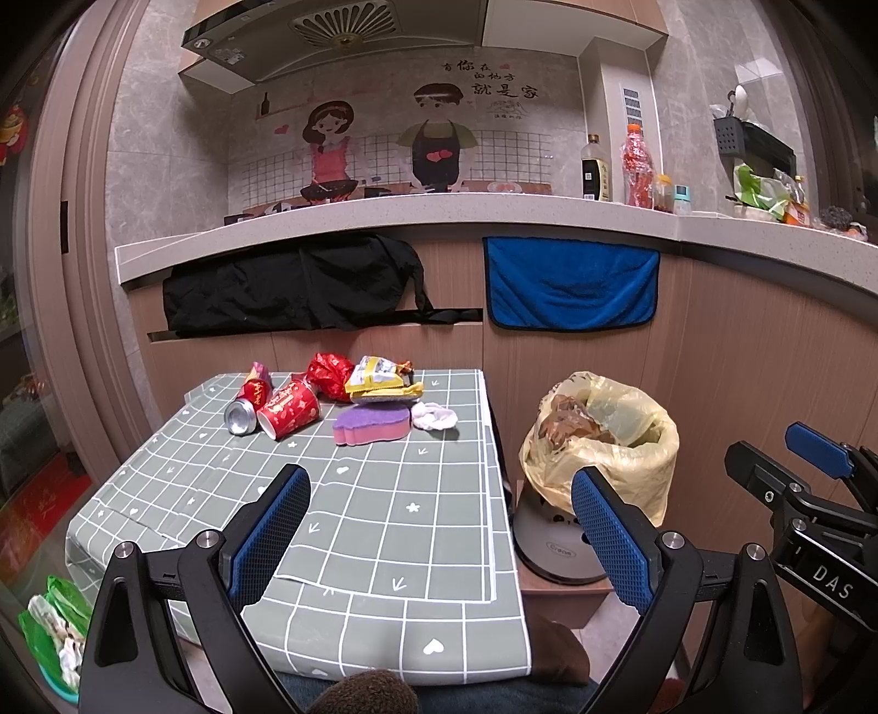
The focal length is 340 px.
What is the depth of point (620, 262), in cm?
55.8
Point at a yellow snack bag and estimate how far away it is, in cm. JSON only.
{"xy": [379, 379], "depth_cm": 45.6}
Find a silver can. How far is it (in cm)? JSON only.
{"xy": [240, 416], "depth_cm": 45.4}
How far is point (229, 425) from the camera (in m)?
0.45
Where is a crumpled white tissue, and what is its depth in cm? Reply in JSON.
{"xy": [435, 416], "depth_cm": 47.6}
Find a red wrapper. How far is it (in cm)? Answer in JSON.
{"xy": [328, 374], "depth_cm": 53.2}
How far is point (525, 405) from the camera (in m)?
0.69
